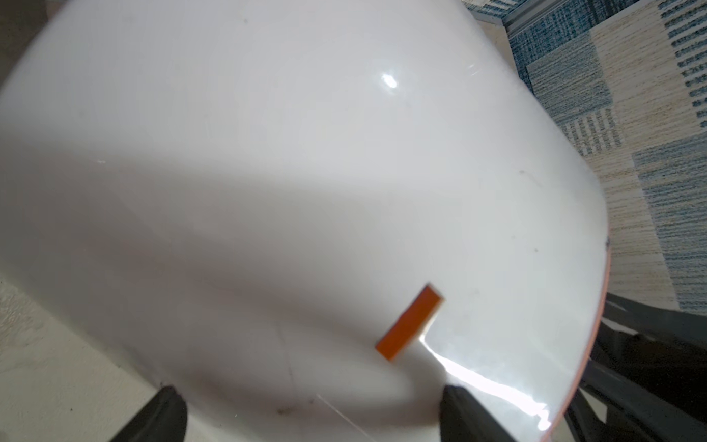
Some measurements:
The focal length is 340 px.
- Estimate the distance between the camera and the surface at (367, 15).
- The surface at (367, 15) is at a depth of 8.4 centimeters.
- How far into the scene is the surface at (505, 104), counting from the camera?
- The distance between the lens and the surface at (505, 104) is 11.0 centimeters.
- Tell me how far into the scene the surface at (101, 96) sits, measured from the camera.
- The range from the camera to the surface at (101, 96) is 6.6 centimeters.
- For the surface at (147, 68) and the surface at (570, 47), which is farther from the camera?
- Of the surface at (147, 68) and the surface at (570, 47), the more distant from the viewpoint is the surface at (570, 47).
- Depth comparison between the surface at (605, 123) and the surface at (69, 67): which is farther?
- Ranking the surface at (605, 123) and the surface at (69, 67) by depth, the farther comes out as the surface at (605, 123).
